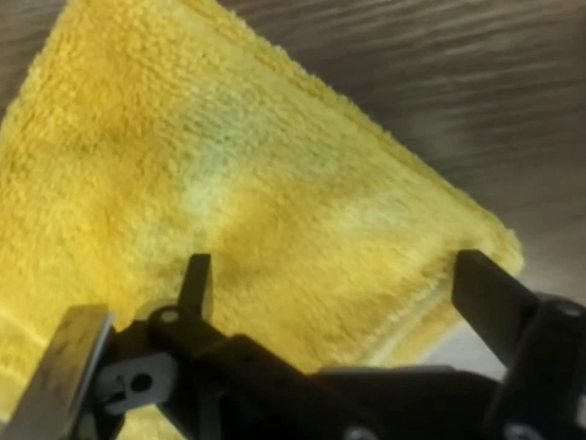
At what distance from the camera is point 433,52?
6.00 inches

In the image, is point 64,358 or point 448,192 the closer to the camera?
point 64,358

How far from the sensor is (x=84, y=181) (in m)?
0.15

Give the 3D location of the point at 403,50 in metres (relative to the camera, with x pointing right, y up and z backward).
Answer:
(0.036, 0.056, -0.151)

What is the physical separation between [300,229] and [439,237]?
0.163ft

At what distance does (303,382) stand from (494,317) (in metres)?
0.08

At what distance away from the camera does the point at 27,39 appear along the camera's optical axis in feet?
0.46

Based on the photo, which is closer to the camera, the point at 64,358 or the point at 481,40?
the point at 64,358

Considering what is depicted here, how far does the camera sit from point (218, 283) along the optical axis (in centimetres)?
16.6

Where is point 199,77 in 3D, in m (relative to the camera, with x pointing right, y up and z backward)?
(-0.030, 0.045, -0.141)

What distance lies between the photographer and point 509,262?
17.0 centimetres

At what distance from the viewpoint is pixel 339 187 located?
156 millimetres

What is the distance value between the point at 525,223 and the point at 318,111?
0.10m

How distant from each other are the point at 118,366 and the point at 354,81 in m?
0.12

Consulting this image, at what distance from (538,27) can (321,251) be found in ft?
0.33

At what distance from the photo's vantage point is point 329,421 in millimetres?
72

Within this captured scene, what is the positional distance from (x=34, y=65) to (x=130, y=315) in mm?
92

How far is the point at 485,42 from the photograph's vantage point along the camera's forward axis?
0.15m

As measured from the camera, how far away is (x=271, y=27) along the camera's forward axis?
0.480 ft

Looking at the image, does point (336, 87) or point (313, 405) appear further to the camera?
point (336, 87)

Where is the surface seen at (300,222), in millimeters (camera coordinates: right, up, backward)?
(2, -1, -160)
